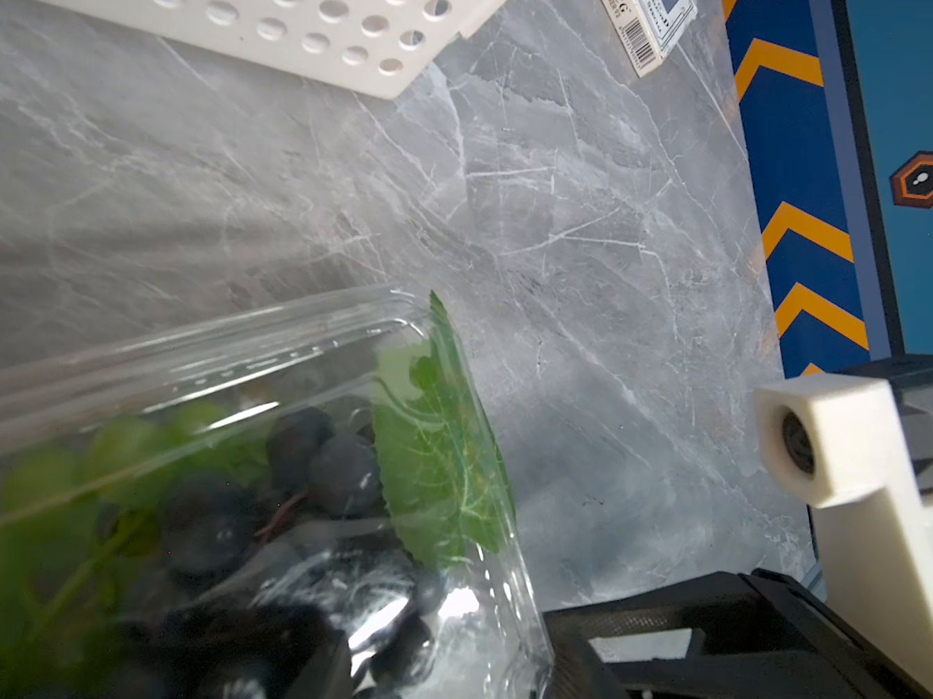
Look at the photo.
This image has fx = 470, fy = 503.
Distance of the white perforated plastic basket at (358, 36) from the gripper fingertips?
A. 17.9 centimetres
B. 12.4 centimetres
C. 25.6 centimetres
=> A
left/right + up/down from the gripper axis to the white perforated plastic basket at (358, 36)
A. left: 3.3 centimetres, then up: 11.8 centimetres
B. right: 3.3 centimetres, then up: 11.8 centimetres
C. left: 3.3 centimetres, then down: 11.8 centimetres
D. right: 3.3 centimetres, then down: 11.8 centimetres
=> A
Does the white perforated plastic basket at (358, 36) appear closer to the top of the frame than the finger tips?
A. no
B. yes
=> B
